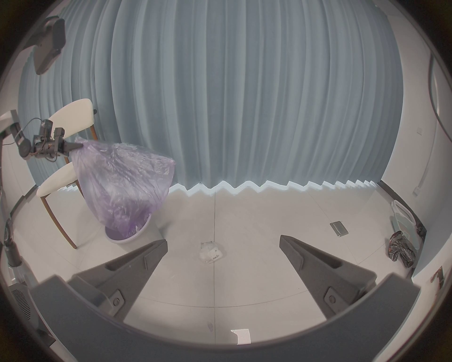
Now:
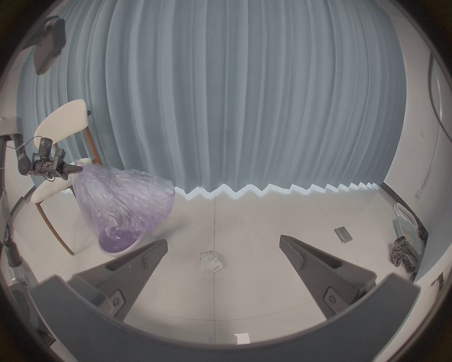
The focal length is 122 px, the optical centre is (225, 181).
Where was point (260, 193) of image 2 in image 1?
[258, 189]
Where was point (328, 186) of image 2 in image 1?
[324, 183]
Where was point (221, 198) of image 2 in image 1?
[221, 193]
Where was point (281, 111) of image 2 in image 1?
[277, 111]
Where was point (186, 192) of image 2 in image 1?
[187, 188]
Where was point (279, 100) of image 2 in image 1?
[275, 100]
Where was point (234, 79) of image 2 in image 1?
[232, 82]
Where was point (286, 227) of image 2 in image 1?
[283, 222]
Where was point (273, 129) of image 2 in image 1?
[270, 127]
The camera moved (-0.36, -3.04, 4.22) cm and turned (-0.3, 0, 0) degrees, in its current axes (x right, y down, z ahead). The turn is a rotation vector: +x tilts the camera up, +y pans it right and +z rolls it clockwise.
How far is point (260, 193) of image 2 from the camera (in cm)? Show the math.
Match in image 1: (258, 189)
Lens distortion: small
Without the rotation = (258, 189) rotated by (0.3, 0, 0) degrees = (258, 188)
Shift in y = 188 − 193 = -5 px, too small to triangulate
Estimated depth ≈ 90.7 cm
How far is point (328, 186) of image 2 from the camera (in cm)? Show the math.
Match in image 1: (324, 183)
Lens distortion: too large to triangulate
Estimated depth ≈ 92.7 cm
